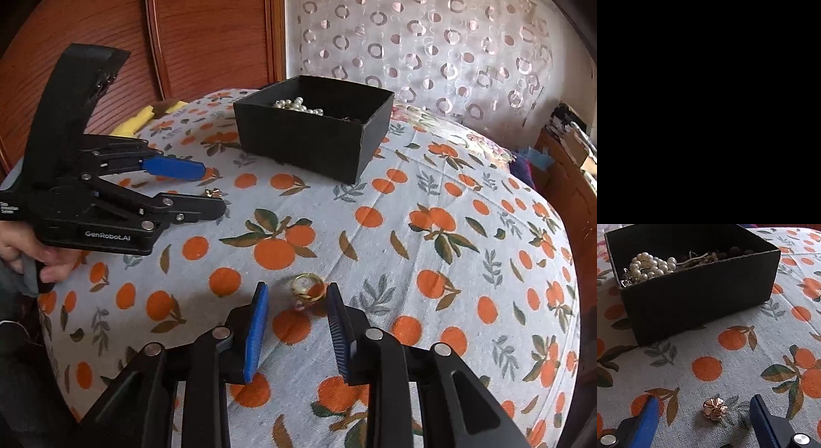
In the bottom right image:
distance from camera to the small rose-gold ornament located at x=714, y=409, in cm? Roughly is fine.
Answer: ~12cm.
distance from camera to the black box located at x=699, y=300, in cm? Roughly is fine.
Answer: ~15cm.
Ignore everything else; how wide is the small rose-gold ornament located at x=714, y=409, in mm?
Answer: ~15mm.
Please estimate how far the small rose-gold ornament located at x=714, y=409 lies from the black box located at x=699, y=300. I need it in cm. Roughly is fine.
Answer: ~8cm.
